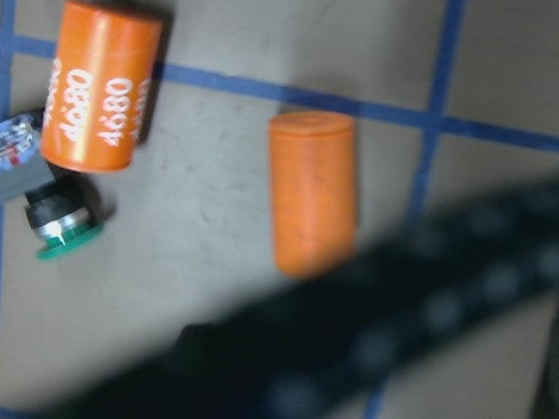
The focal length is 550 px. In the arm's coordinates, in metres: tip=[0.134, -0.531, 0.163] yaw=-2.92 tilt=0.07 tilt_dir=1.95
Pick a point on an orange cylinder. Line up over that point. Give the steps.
Orange cylinder: pixel (101, 70)
Going straight down, the gripper lands at: (356, 193)
Gap right in the picture ~ -0.123 m
Gap up in the picture ~ 0.071 m
Picture right, in the arm's axes = (cos(yaw), sin(yaw)) = (cos(-2.92), sin(-2.92)) = (-0.976, -0.220)
Picture up, in the arm's axes = (-sin(yaw), cos(yaw)) = (0.220, -0.976)
Move = gap right * picture right + gap up * picture up = -0.123 * (-0.976, -0.220) + 0.071 * (0.220, -0.976) = (0.136, -0.042) m
New position = tip + move = (0.134, -0.531) + (0.136, -0.042) = (0.270, -0.573) m
Distance to move = sqrt(0.136**2 + (-0.042)**2) = 0.142 m
Lined up before the move (within 0.02 m)? 0.142 >= 0.02, so no
